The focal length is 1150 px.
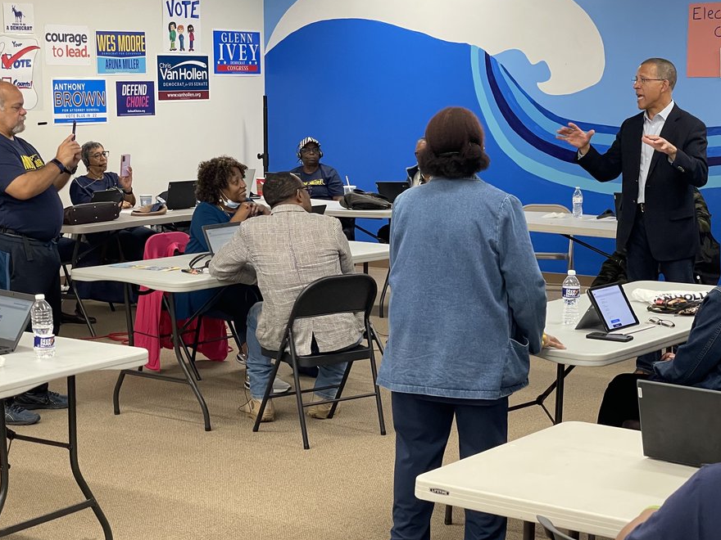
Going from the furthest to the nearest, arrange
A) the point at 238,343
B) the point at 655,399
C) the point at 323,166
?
the point at 323,166 > the point at 238,343 > the point at 655,399

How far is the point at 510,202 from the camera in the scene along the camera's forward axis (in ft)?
11.3

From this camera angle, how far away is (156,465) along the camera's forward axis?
501cm

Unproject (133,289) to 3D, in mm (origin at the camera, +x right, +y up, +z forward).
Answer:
(-1371, -117, 7040)

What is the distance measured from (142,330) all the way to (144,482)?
1.82m

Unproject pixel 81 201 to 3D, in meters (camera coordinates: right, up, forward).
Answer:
(-2.11, 0.52, 8.81)

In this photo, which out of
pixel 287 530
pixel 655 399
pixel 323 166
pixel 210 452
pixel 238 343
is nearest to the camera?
pixel 655 399

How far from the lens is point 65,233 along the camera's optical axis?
769 cm

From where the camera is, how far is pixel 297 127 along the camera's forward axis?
444 inches

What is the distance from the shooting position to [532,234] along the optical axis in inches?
376

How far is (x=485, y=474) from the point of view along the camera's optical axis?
2.65m

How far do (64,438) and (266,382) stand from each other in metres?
1.02

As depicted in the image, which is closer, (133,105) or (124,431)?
(124,431)

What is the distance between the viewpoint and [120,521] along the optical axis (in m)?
4.33

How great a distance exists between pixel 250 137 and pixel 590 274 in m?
3.66

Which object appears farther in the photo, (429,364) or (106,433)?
(106,433)

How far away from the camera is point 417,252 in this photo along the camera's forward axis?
3.54 m

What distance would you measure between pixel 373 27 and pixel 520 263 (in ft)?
24.6

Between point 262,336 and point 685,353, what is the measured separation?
2.38 m

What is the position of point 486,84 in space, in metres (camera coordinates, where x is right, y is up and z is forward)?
(1.09, 1.61, 10.02)

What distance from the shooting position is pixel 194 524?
4.30 m

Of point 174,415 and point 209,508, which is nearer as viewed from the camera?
point 209,508

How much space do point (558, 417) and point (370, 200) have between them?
4263 mm
